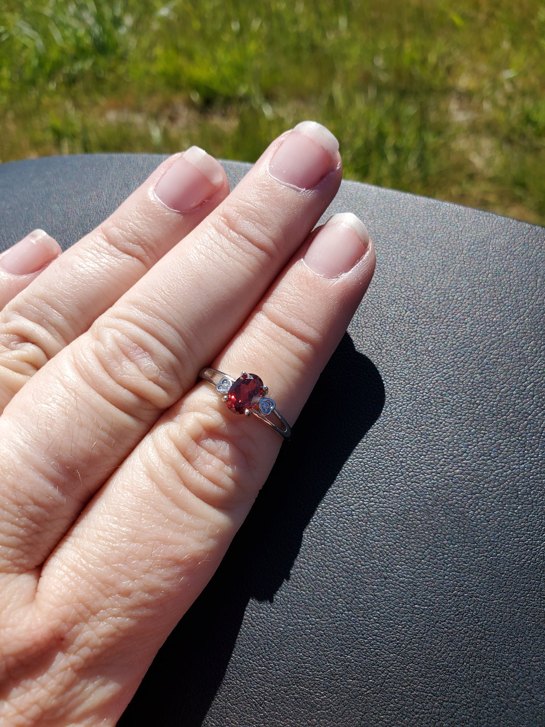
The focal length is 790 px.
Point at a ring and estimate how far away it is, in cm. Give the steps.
Location: (246, 397)
Edges: (205, 368), (290, 429)
Span in the image = √((290 - 205)² + (429 - 368)²) = 105 px
Physical span ≈ 1.8 cm
Distance = focal length × physical span / span in the image = 790 × 1.8 / 105 = 13.5 cm
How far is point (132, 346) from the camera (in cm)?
13.5
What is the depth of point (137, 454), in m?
0.134
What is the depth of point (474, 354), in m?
0.145
